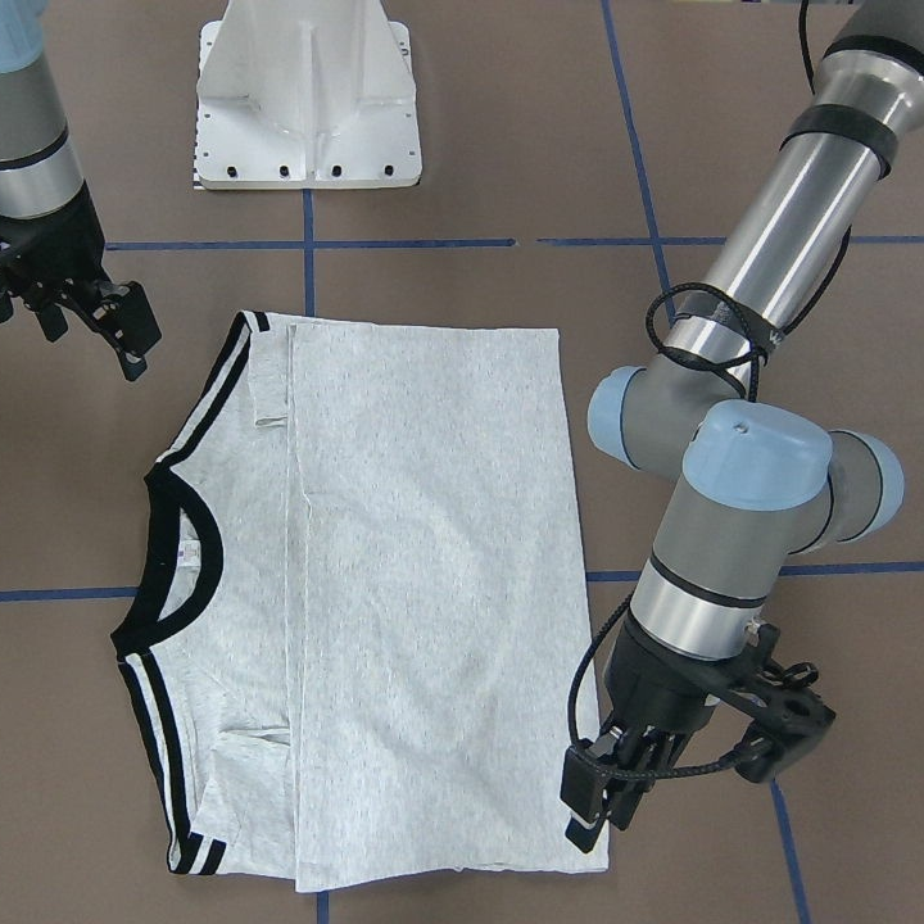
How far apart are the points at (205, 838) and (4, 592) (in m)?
0.296
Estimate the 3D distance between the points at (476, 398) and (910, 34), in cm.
46.4
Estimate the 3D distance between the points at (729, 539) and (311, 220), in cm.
65.7
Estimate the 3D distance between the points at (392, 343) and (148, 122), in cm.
43.2
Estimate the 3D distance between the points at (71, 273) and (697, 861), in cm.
69.6
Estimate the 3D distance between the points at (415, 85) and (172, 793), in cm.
84.2
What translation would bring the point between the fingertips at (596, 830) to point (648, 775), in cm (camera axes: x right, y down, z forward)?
3.3, -4.8, -1.9
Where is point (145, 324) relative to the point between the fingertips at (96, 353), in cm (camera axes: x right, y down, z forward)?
6.1, -1.5, -7.0
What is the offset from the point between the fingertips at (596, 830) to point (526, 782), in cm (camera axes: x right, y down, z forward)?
-3.4, 0.0, 10.4
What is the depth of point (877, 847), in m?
0.756
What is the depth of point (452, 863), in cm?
72.8
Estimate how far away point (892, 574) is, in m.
0.864
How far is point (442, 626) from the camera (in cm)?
81.8
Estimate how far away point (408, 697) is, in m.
0.787
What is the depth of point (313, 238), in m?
1.005
